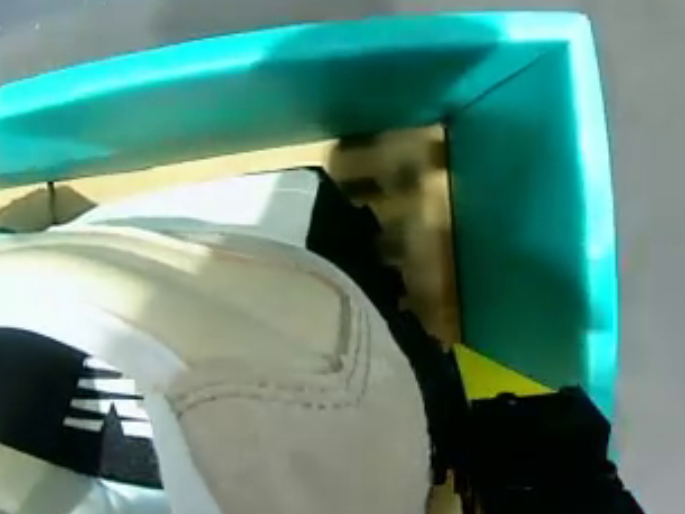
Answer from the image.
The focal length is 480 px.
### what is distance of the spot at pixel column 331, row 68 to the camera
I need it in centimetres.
approx. 9.2 centimetres

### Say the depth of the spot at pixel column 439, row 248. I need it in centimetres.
approx. 22.5 centimetres

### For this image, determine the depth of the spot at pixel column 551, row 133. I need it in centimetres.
approx. 10.0 centimetres

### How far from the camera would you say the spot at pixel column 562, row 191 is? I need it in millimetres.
approx. 100 millimetres

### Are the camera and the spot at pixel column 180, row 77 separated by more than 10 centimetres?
no

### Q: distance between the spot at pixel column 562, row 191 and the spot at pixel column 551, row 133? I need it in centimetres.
approx. 1.4 centimetres

